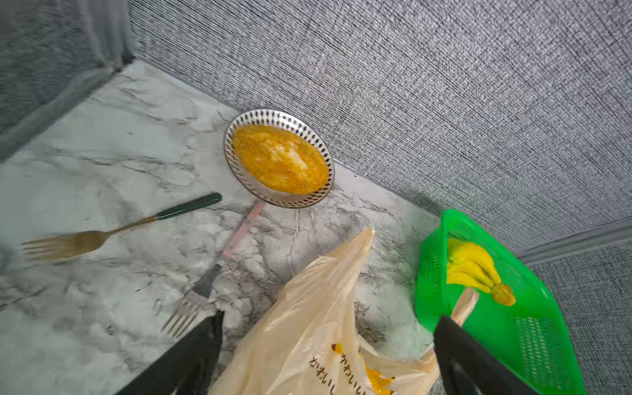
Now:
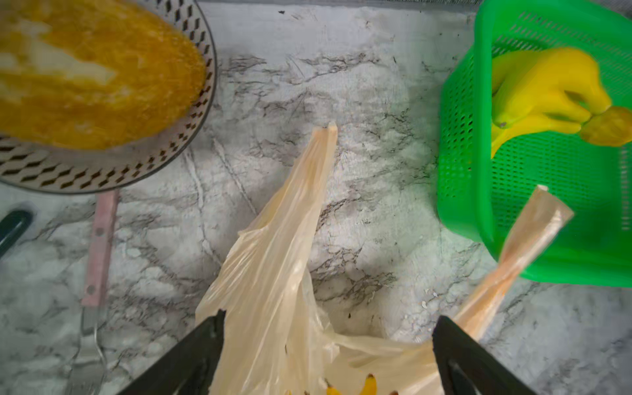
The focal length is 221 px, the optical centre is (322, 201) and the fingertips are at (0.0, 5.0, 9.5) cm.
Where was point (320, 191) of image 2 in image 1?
[364, 255]
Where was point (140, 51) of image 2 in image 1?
[317, 165]
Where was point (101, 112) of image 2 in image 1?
[294, 176]
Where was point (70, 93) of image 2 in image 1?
[292, 166]
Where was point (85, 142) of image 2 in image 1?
[275, 182]
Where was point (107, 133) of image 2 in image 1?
[285, 184]
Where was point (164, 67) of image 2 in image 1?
[319, 173]
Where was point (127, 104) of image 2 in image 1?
[302, 178]
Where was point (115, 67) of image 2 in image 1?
[308, 166]
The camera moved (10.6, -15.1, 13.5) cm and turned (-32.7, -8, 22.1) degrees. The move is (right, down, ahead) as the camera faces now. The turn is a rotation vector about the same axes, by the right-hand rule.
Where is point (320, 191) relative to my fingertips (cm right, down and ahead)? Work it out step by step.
In image 1: (364, 255)
Lens distortion: small, but non-square pixels can throw off triangulation
Depth ≈ 18.6 cm
Right of the camera = (x - centre x) · depth / focal length = (320 - 322) · 18.6 / 221 = -0.2 cm
Down from the camera = (y - centre y) · depth / focal length = (191 - 201) · 18.6 / 221 = -0.8 cm
From the fingertips = (right, down, depth) - fingertips = (-0.2, -0.8, 18.6) - (0.0, 5.0, 9.5) = (-0.2, -5.8, 9.1) cm
Between the fingers? no
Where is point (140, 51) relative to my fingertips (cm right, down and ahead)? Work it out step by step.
In image 1: (317, 165)
Lens distortion: small
Without the rotation = (317, 165) rotated by (32.7, 8, -22.1) degrees = (304, 6)
Parallax in x = 304 - 140 = 164 px
Pixels from centre = 304 - 322 = -18 px
Depth = (focal length · move right - pixels from centre · move ahead) / parallax = (221 · 10.6 - (-18) · 13.5) / 164 = (2342.6 - (-243)) / 164 = 2585.6 / 164 = 15.8 cm
Right of the camera ≈ -13.1 cm
Down from the camera ≈ -10.1 cm
From the fingertips = (right, down, depth) - fingertips = (-13.1, -10.1, 15.8) - (0.0, 5.0, 9.5) = (-13.1, -15.1, 6.3) cm
Between the fingers? no
